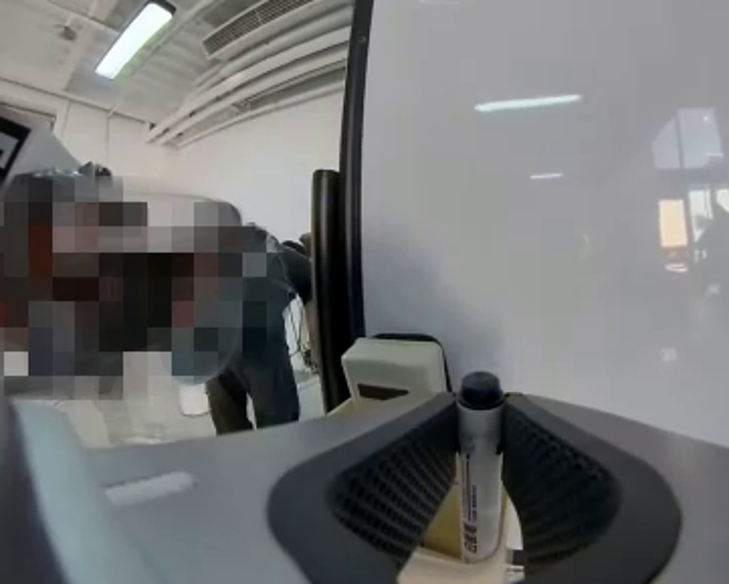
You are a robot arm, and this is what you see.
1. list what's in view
A marker, black gripper fingers, a whiteboard, an off-white object behind the marker, a ceiling light, pipes and a pixelated area with a person's legs.
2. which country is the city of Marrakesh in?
Marrakesh is in Morocco.
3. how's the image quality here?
It's brightly lit but a bit soft, with wide-angle distortion and a heavily pixelated patch on the left.
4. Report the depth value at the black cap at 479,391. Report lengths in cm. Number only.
10.1
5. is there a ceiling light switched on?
yes, it's on
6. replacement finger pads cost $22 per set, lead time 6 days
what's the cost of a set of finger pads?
$22 per set
